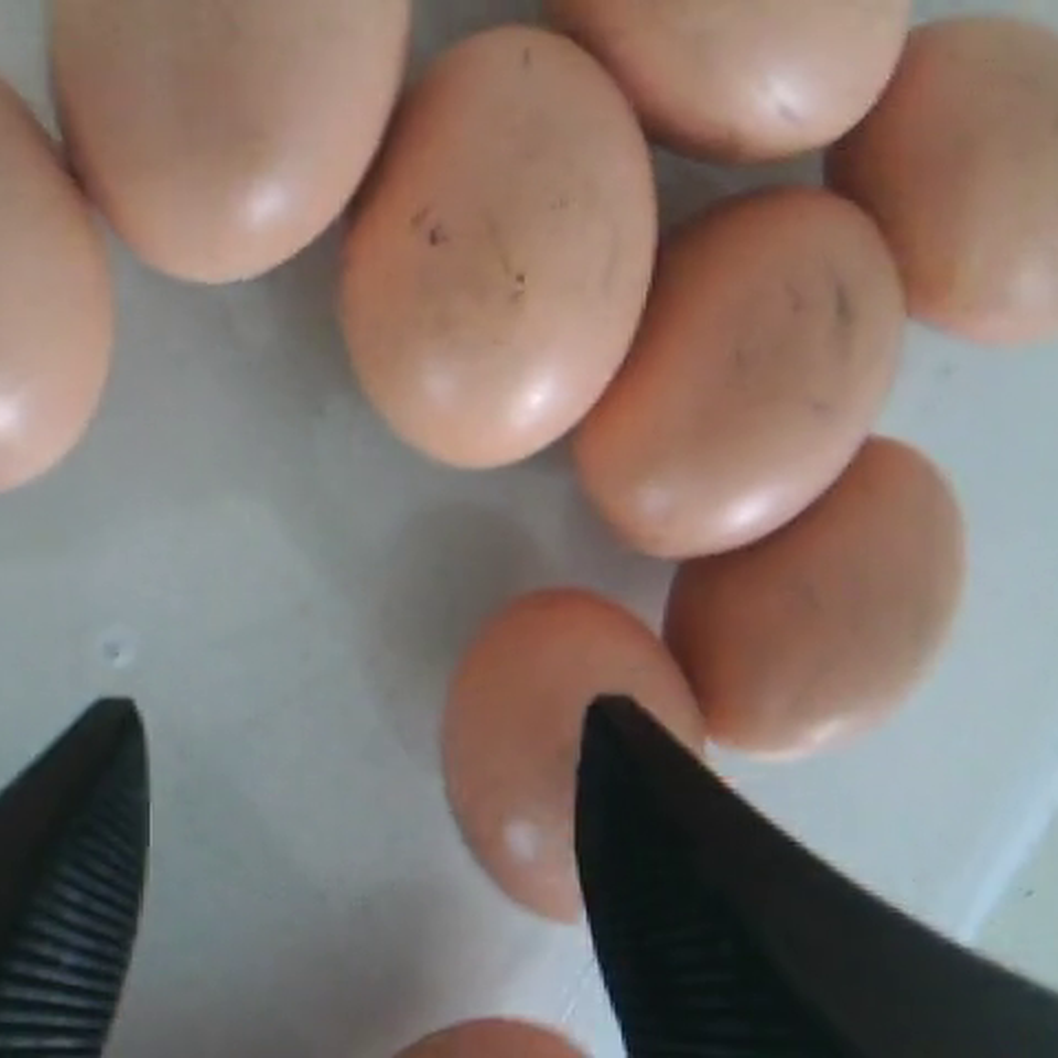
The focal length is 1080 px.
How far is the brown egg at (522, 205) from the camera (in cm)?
13.9
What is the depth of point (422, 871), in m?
0.209
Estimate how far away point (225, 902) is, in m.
0.198
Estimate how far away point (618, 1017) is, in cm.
10.7
